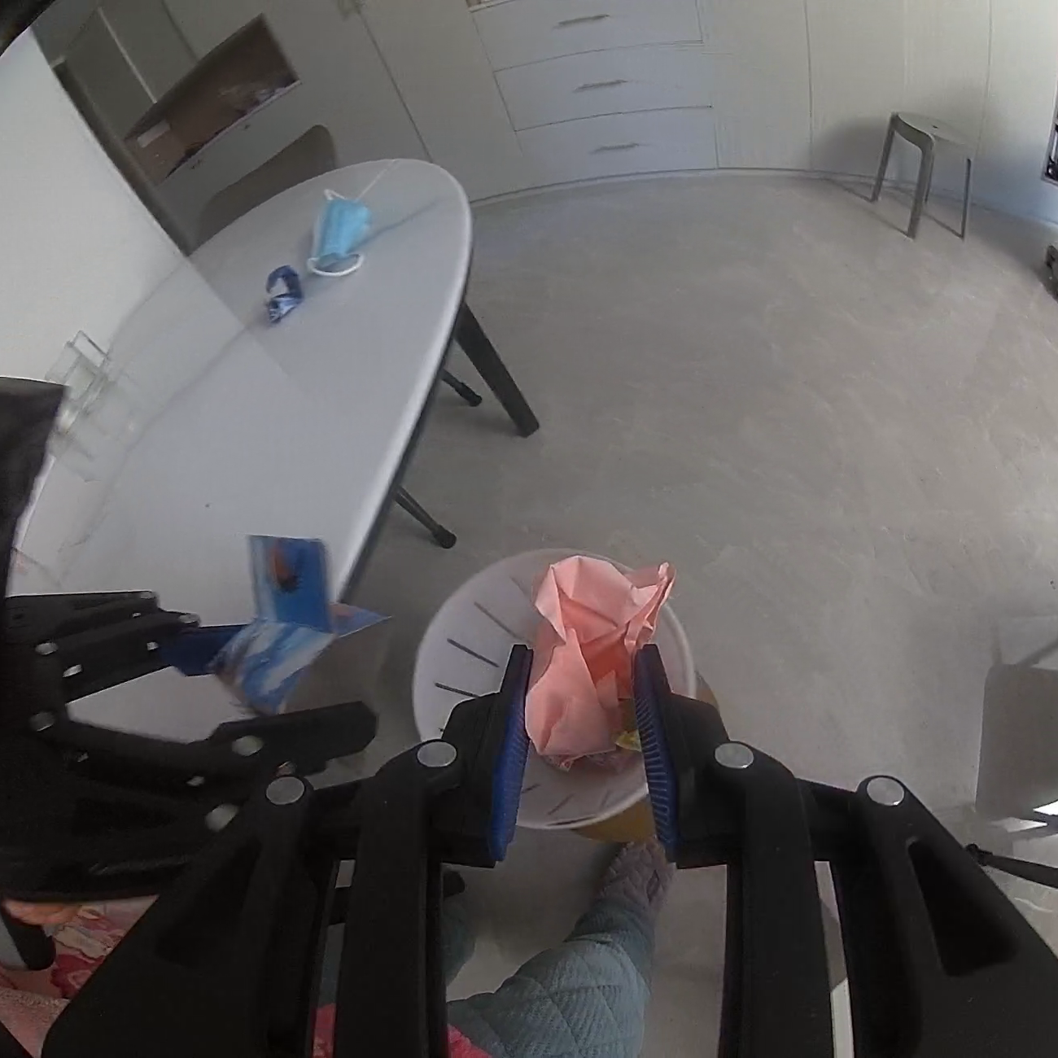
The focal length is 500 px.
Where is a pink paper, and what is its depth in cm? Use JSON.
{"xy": [599, 611], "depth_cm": 12.2}
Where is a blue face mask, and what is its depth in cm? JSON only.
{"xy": [346, 222], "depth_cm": 38.4}
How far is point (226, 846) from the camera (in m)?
0.049
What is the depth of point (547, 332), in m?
1.360
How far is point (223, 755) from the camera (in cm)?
8.8
